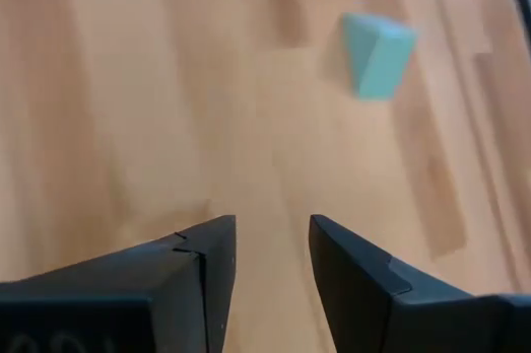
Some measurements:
width of the cyan block in scene: 3.9 centimeters
range to the cyan block: 19.9 centimeters
